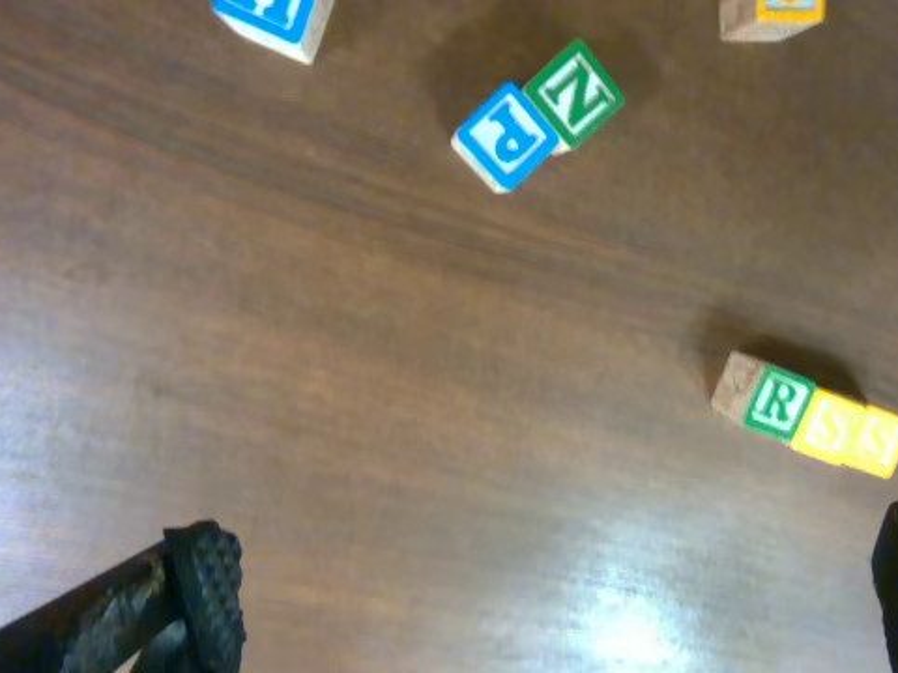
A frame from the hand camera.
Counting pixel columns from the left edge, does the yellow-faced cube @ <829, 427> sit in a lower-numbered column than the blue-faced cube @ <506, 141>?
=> no
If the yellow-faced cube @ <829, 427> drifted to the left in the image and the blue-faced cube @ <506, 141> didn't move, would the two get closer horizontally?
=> yes
